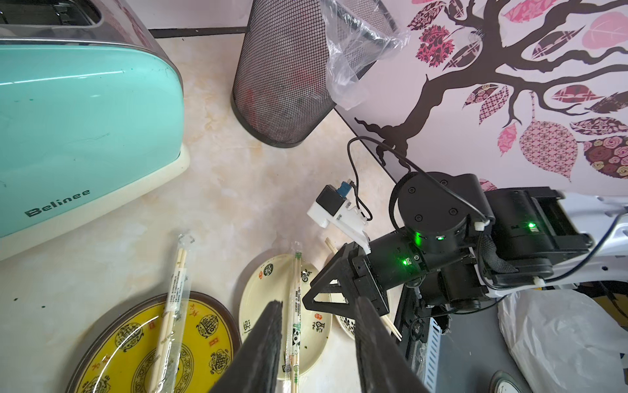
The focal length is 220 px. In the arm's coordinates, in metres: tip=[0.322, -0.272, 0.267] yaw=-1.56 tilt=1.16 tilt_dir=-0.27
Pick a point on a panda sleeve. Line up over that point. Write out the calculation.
Panda sleeve: pixel (295, 292)
Where the gripper would land: (209, 339)
Error right in the picture: about 0.107 m
Error up in the picture: about 0.058 m
Picture right, in the arm's axes = (cos(yaw), sin(yaw)) = (cos(-1.56), sin(-1.56)) = (0.011, -1.000)
Picture up, in the arm's axes = (-sin(yaw), cos(yaw)) = (1.000, 0.011)
Move = error right * picture right + error up * picture up = 0.107 * (0.011, -1.000) + 0.058 * (1.000, 0.011) = (0.059, -0.106) m
Target = tip + move = (0.322, -0.272) + (0.059, -0.106) = (0.381, -0.378) m
Distance to move = sqrt(0.059^2 + (-0.106)^2) = 0.121 m
Already lined up (within 0.02 m)? 0.121 >= 0.02, so no
